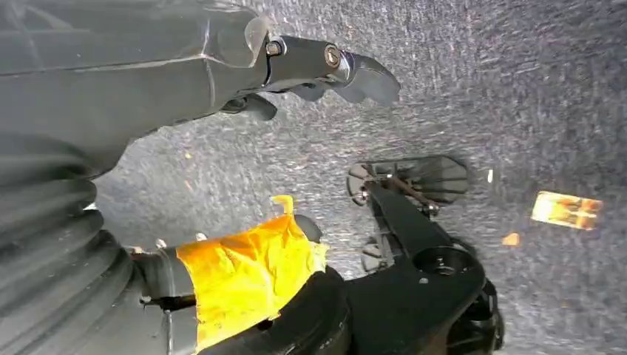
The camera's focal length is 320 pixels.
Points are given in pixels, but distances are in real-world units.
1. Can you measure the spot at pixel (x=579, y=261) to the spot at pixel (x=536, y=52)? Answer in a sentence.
I'd say 39.8 centimeters.
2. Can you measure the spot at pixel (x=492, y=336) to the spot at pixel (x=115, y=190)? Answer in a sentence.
I'd say 129.9 centimeters.
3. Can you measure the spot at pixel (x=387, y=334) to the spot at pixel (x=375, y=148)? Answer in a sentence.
I'd say 53.8 centimeters.
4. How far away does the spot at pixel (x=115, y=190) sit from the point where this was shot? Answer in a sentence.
The spot at pixel (x=115, y=190) sits about 117.6 centimeters away.
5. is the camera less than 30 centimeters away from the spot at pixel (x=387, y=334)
Yes
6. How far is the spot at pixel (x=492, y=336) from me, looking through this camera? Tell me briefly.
Close to 23.2 centimeters.
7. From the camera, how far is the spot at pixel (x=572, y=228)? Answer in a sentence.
The depth is 58.3 centimeters.
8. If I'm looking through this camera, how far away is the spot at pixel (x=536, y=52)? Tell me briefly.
About 53.0 centimeters.
